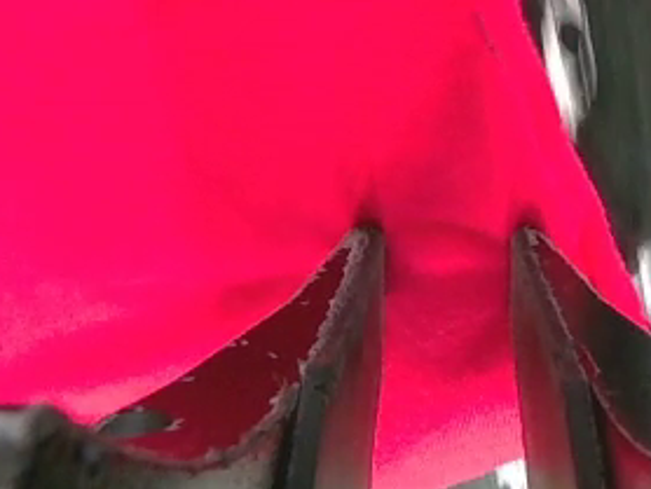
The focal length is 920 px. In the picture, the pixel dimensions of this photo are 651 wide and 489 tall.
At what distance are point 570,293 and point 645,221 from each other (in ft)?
0.157

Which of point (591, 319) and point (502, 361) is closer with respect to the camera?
point (591, 319)

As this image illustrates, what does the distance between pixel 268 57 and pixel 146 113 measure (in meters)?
0.022

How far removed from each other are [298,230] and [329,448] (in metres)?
0.070

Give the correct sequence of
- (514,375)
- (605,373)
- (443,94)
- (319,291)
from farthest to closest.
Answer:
(514,375) > (443,94) > (319,291) > (605,373)

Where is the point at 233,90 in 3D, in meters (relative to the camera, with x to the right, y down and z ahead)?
(-0.014, -0.024, 0.145)

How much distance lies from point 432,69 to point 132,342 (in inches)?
2.77

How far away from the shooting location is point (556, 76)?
0.469ft

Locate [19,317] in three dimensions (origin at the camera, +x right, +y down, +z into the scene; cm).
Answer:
(-5.1, 1.2, 16.6)

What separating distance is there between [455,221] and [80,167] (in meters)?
0.061

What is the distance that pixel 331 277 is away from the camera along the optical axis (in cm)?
12.3

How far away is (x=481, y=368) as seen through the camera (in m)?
0.158

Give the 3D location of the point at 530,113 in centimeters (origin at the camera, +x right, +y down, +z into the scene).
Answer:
(3.2, -2.0, 13.8)

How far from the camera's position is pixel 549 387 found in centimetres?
9.4

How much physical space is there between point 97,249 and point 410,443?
0.063 meters

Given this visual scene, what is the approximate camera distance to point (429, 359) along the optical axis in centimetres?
15.8

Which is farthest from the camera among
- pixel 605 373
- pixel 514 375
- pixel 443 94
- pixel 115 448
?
pixel 514 375

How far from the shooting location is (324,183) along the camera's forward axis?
148 mm

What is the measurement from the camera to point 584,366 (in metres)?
0.089

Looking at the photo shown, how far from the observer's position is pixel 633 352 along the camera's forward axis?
92mm

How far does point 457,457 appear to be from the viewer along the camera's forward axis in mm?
169

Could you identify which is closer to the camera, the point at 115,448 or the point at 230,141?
the point at 115,448

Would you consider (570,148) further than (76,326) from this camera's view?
No
